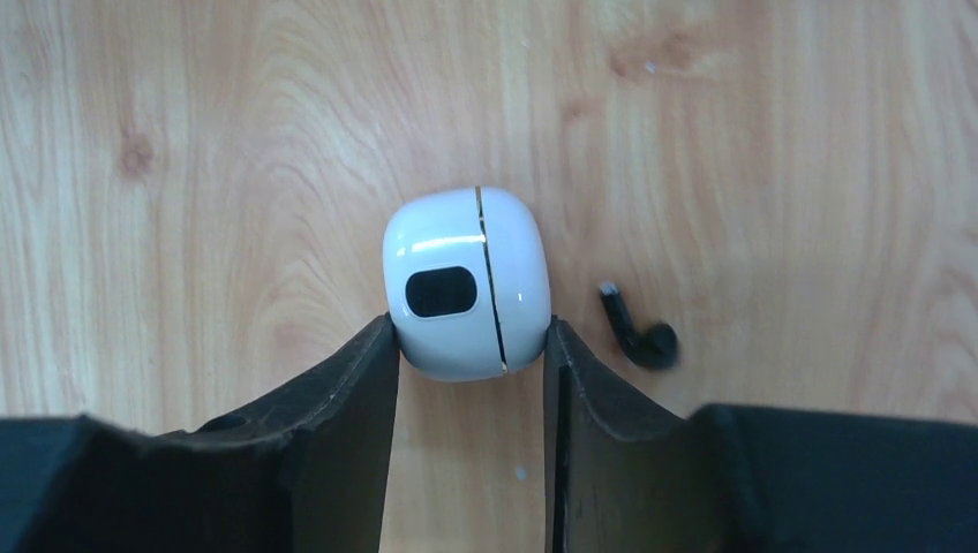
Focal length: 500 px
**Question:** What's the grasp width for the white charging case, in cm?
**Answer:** About 4.3 centimeters

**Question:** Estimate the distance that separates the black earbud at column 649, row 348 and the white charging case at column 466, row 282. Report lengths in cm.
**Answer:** About 6.2 centimeters

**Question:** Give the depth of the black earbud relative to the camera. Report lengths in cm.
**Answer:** About 15.0 centimeters

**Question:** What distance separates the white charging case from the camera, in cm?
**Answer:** About 12.9 centimeters

